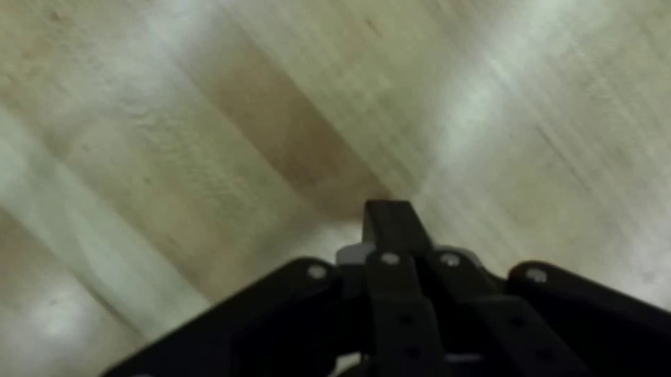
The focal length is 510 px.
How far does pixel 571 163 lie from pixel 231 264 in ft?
0.457

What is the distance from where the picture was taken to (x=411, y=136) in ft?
0.650

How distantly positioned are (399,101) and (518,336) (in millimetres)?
118

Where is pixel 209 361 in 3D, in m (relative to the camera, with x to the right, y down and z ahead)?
(-0.022, 0.030, 0.088)

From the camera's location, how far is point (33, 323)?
0.598 ft

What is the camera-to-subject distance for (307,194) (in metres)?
0.195

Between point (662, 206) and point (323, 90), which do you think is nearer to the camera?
point (323, 90)

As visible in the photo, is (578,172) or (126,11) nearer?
(126,11)

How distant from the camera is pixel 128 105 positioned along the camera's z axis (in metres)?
0.180

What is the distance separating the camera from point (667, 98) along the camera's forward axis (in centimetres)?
21.1

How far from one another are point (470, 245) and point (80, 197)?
150 mm

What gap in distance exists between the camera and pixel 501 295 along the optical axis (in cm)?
10.8

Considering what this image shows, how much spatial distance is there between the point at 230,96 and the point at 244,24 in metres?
0.026

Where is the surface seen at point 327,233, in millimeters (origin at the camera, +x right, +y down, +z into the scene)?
(-3, 18, 199)

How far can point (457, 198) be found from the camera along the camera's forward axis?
205 mm

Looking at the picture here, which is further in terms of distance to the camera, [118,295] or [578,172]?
[578,172]

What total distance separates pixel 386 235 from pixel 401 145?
0.212 ft

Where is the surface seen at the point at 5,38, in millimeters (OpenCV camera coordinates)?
(-114, -52, 170)

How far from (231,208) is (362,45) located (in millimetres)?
78

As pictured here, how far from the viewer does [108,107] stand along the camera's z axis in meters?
0.179

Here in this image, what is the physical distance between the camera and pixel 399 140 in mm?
198
